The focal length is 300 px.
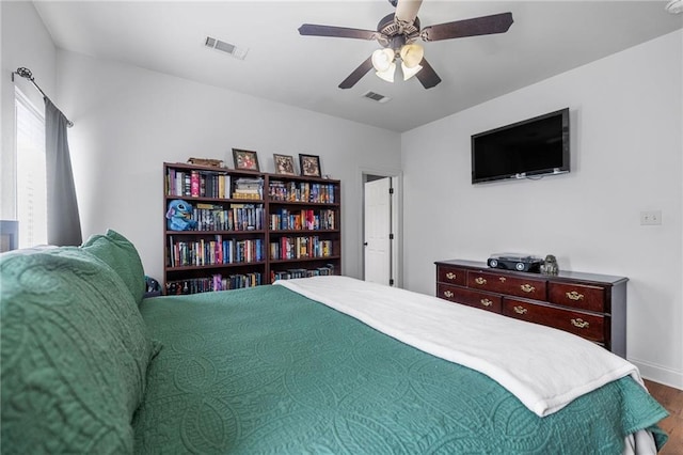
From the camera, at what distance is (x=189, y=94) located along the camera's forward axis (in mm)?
3082

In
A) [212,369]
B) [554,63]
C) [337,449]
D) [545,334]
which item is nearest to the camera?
[337,449]

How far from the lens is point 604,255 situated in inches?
105

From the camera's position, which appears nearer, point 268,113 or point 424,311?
point 424,311

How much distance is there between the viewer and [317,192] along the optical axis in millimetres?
3678

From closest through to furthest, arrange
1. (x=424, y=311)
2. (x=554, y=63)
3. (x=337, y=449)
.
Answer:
(x=337, y=449)
(x=424, y=311)
(x=554, y=63)

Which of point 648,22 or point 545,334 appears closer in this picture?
point 545,334

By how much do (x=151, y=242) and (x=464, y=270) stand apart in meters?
3.20

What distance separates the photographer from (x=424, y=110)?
3.80 m

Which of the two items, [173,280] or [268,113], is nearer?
[173,280]

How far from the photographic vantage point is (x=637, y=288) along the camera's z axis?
8.13ft

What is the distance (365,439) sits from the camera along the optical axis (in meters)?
0.63

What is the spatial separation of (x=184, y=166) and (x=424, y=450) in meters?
2.93

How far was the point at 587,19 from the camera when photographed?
7.13 ft

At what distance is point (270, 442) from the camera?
615 millimetres

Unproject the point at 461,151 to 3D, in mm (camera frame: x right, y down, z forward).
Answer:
(1541, -979, 3846)

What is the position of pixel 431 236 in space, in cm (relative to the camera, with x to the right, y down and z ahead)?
(126, 13, 420)

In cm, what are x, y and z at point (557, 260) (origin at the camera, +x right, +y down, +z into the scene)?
(214, 32, 296)

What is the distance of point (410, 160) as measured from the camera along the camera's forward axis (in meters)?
4.55

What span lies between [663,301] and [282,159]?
12.2ft

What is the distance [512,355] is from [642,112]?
2.81 m

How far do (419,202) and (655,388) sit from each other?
2.92 meters

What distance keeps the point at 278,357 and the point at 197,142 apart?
2803 mm
